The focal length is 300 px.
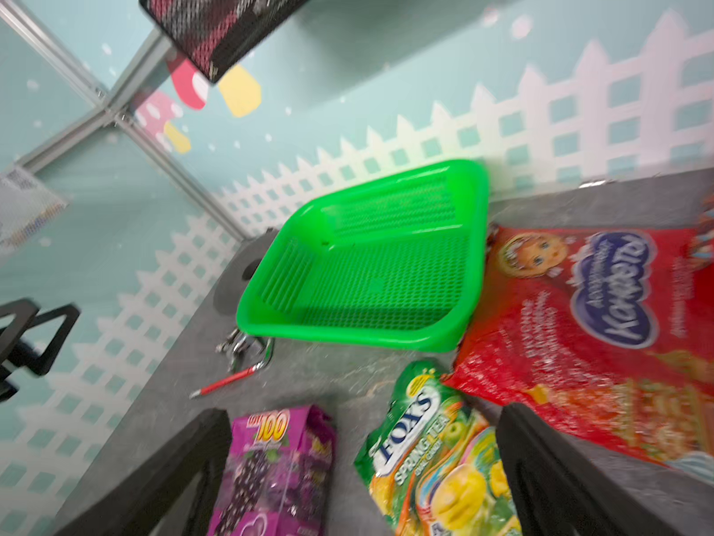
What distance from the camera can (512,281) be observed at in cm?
31.6

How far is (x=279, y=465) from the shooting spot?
325 mm

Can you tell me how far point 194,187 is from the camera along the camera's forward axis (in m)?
0.84

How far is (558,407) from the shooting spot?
24.9 centimetres

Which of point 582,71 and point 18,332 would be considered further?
point 582,71

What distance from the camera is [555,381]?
25.6 cm

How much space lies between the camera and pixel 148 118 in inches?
27.81

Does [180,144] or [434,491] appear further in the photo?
[180,144]

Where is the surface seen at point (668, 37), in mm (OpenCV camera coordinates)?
(326, -224, 300)

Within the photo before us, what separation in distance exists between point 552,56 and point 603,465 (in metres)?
0.40

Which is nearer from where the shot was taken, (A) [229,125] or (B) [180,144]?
(A) [229,125]

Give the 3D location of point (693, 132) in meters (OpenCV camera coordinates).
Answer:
(0.408, -0.153, 0.350)

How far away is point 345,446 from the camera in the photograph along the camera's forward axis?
361mm

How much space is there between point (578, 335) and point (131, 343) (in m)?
0.88

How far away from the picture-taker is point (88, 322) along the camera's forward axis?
0.67 meters

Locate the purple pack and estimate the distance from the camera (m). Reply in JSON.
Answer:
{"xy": [275, 468], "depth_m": 0.327}

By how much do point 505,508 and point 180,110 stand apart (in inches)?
32.10

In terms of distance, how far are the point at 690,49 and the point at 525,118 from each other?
0.16 metres
